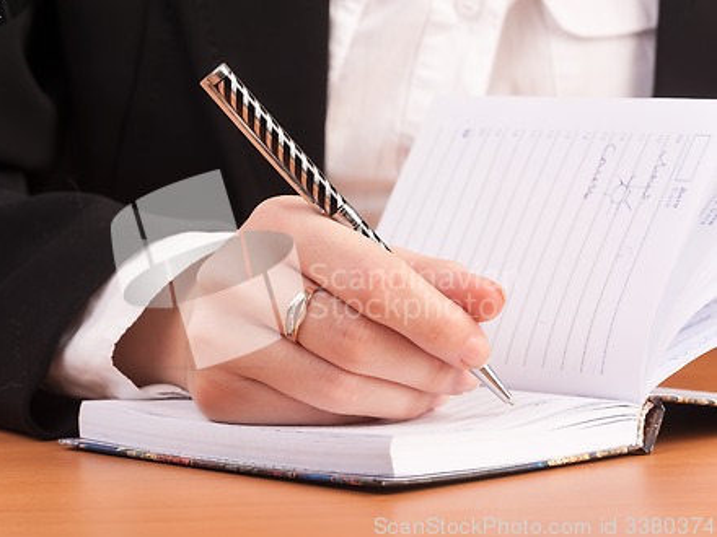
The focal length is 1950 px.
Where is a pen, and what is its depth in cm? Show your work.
Location: (299, 171)
Opposite edges: (211, 74), (510, 402)
Apparent size = √((510 - 211)² + (402 - 74)²) = 444 px
True size ≈ 13.0 cm
Depth = focal length × true size / apparent size = 1950 × 13.0 / 444 = 57.1 cm
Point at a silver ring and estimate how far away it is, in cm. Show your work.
Location: (297, 313)
Opposite edges: (287, 337), (313, 285)
Apparent size = √((313 - 287)² + (337 - 285)²) = 58 px
True size ≈ 1.7 cm
Depth = focal length × true size / apparent size = 1950 × 1.7 / 58 = 57.2 cm
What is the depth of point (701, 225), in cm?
63.7
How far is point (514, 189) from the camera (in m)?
0.68
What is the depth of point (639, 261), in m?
0.63
